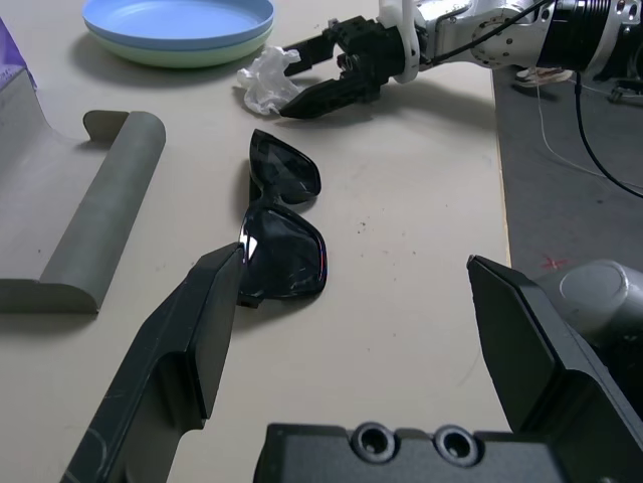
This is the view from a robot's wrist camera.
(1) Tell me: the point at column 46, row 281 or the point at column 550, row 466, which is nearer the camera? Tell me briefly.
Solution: Looks like the point at column 550, row 466.
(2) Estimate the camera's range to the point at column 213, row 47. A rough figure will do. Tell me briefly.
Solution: Close to 37 centimetres.
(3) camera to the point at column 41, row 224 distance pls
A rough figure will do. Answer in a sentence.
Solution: I'd estimate 25 centimetres.
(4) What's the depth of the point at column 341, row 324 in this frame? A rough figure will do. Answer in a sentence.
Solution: The depth is 22 centimetres.
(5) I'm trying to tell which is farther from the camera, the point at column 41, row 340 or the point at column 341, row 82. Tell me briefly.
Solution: The point at column 341, row 82, I'd say.
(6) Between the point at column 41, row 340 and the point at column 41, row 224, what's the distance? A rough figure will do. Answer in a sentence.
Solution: It's about 9 centimetres.
